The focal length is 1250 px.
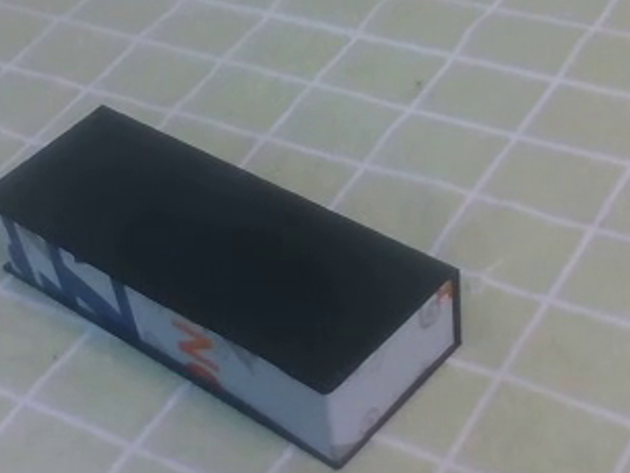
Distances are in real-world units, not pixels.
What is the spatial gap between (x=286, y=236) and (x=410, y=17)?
0.186 m

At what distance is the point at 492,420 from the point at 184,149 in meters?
0.153

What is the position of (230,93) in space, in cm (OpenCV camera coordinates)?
(-3.7, -6.1, 54.6)

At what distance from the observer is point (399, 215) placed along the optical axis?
0.474 metres

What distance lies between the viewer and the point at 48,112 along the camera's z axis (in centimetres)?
55.2

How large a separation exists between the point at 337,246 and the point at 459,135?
0.113 m

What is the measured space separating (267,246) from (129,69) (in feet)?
0.595

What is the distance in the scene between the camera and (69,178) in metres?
0.459

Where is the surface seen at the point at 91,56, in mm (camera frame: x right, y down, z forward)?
(-102, -82, 579)

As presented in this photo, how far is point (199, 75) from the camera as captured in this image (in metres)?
0.558

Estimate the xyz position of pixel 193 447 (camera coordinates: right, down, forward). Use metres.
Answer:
(-0.040, 0.069, 0.405)

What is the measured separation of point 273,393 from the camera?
390 mm

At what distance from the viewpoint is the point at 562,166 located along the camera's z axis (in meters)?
0.484

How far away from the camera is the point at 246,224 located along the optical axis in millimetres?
429

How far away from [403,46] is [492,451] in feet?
0.733

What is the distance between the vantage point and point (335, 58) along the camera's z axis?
1.822 feet

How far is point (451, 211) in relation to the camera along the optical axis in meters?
0.473

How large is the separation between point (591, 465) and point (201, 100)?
246 mm
